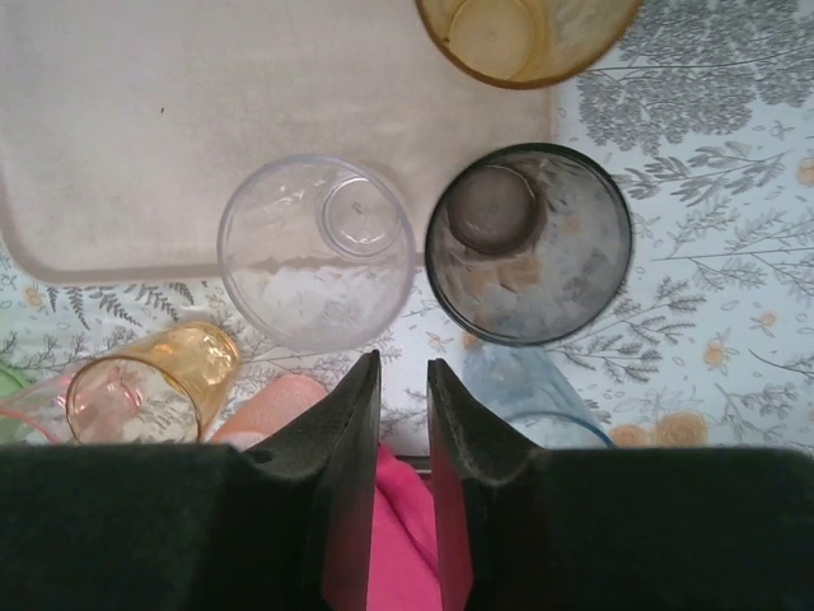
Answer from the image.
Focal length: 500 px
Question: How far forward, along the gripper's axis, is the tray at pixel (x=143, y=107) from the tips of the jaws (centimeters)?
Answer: About 22.6 centimeters.

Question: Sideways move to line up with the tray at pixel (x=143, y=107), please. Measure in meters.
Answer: 0.174 meters to the left.

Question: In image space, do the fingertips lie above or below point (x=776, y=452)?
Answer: Above.

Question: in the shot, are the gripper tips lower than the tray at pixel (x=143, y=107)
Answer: Yes.

